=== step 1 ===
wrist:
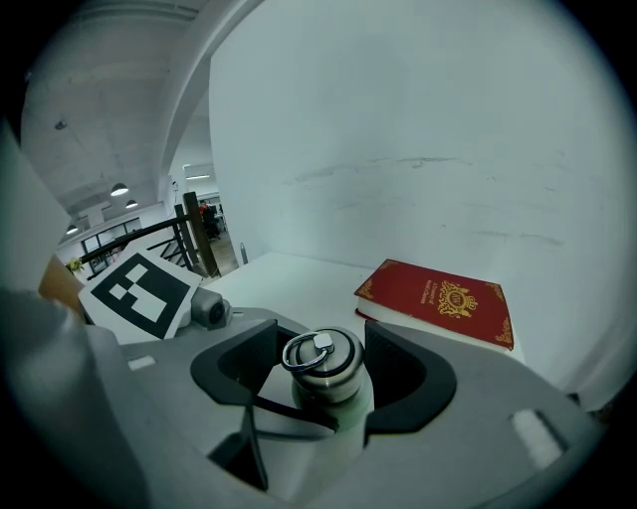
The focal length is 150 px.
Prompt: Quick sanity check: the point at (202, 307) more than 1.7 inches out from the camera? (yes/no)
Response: yes

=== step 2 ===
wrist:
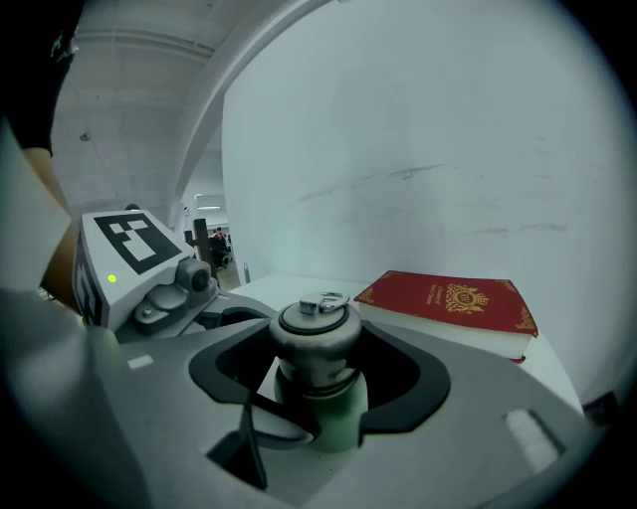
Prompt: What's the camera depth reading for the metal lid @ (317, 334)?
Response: 3.1 inches

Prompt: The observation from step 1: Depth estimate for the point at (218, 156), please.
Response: 25.9 inches

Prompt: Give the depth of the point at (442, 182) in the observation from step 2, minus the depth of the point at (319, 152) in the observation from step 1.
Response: -4.5 inches

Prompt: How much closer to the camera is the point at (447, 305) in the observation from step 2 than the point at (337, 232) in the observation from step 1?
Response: 10.6 inches

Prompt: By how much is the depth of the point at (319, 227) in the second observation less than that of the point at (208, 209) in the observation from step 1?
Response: 120.3 inches

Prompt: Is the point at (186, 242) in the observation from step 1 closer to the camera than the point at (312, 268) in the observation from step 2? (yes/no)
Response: no

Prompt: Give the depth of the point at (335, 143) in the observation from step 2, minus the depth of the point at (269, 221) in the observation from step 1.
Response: -8.4 inches

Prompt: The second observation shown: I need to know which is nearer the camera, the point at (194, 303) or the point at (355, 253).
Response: the point at (194, 303)

